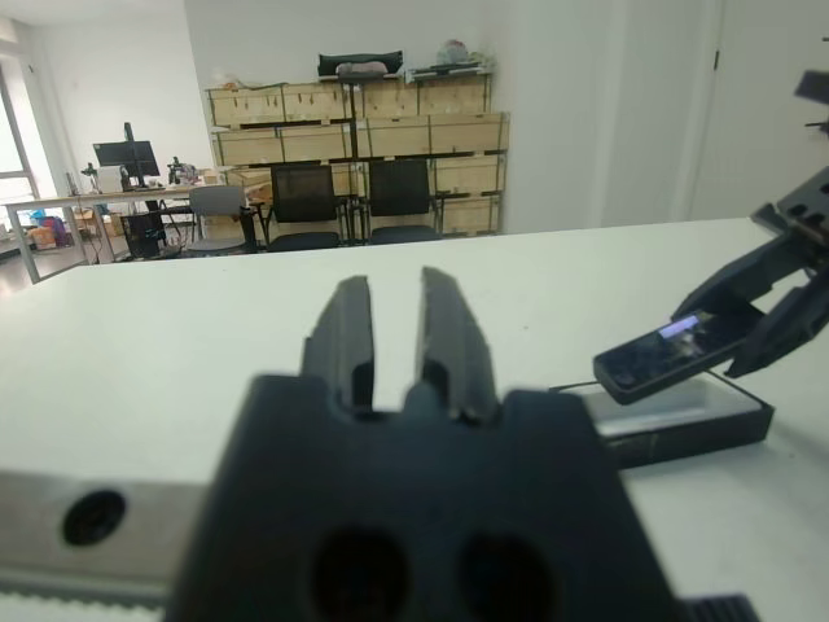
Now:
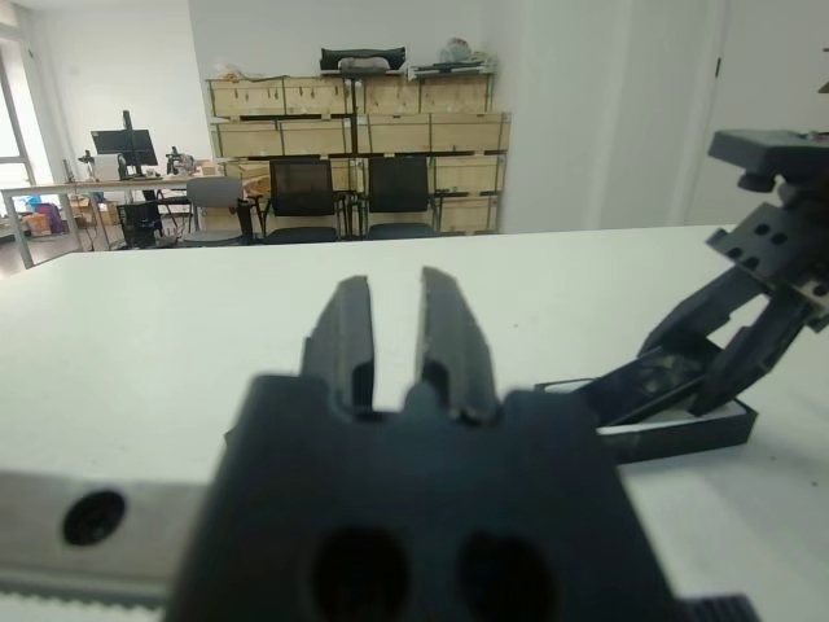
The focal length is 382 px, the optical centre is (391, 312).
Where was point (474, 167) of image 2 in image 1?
[475, 168]
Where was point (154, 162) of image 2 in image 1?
[156, 173]
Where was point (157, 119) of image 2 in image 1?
[157, 131]
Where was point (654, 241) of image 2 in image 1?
[660, 237]
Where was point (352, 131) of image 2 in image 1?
[352, 136]
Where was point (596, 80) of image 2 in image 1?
[594, 77]
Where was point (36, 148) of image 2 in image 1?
[39, 162]
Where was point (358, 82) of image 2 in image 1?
[356, 87]
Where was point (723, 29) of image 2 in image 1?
[720, 21]
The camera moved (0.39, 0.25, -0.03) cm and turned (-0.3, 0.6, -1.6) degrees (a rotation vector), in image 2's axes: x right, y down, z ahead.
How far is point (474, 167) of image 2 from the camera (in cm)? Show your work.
Match in image 1: (475, 168)
Lens distortion: small
Corrected for the turn = (475, 168) rotated by (0.3, -0.6, 1.6) degrees = (475, 168)
Parallax in x = 475 - 474 = 1 px, too small to triangulate
Estimated depth: about 283.6 cm
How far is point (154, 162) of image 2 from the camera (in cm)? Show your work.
Match in image 1: (156, 173)
Lens distortion: small
Corrected for the turn = (156, 173) rotated by (0.3, -0.6, 1.6) degrees = (154, 163)
Parallax in y = 163 - 162 = 1 px, too small to triangulate
Estimated depth: about 353.7 cm
